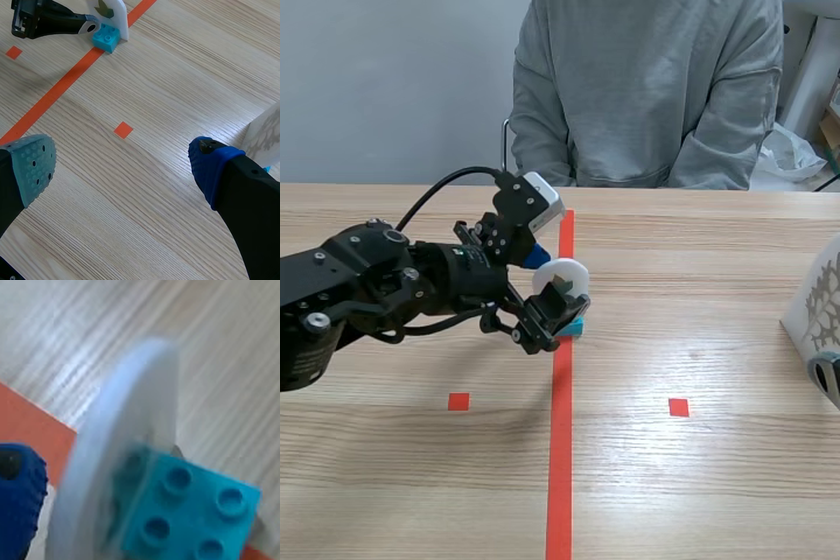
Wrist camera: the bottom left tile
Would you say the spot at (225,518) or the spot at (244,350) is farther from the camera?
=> The spot at (244,350)
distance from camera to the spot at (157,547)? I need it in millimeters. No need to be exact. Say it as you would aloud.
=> One hundred sixty-five millimetres
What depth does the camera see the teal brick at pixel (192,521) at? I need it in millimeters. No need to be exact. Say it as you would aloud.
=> One hundred sixty-eight millimetres
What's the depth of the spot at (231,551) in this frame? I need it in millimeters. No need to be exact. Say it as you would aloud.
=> One hundred sixty-three millimetres
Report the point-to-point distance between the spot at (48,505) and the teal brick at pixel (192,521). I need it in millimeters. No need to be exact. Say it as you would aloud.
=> Fifty-five millimetres
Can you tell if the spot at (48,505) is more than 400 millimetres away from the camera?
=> No
